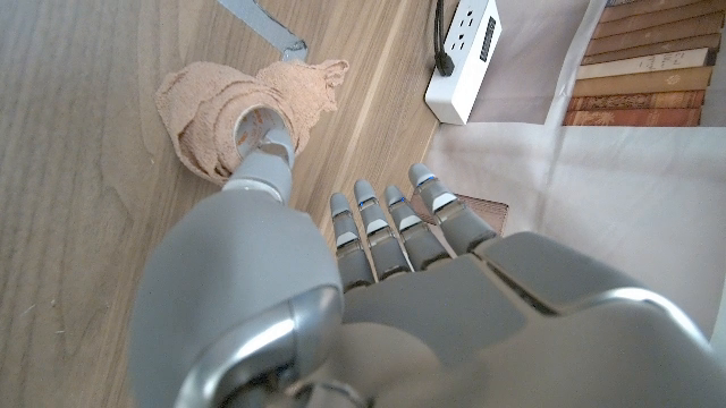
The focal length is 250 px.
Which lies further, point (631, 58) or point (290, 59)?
point (631, 58)

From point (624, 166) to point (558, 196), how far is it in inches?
2.46

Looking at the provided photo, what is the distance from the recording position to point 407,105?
35.4 cm

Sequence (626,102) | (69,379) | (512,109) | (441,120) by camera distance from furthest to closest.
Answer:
(441,120) > (512,109) > (626,102) > (69,379)

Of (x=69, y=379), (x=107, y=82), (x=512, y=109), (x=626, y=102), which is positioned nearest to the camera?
(x=107, y=82)

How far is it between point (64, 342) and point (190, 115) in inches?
6.81

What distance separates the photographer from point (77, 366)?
0.589 ft

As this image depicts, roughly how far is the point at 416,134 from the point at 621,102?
9.05 inches

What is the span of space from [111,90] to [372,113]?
23.3 cm

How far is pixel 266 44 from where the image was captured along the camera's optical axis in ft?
0.666

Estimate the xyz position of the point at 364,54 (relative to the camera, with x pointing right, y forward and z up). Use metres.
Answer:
(0.009, 0.275, 0.155)

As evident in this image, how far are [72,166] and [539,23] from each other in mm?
535

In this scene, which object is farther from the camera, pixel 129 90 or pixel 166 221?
pixel 166 221

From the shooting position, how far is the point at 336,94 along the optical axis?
0.264 meters

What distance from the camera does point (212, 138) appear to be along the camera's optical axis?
128mm

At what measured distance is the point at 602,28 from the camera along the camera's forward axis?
31.1 cm

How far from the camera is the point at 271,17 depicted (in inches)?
7.85

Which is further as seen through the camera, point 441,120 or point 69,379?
point 441,120

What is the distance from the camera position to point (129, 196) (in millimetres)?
172

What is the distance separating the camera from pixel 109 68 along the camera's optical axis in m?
0.148

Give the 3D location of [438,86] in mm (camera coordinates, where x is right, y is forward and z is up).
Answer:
(115, 357, 160)

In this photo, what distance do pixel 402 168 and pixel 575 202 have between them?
214 millimetres

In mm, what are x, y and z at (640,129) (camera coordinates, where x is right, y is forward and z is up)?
(302, 270, 79)
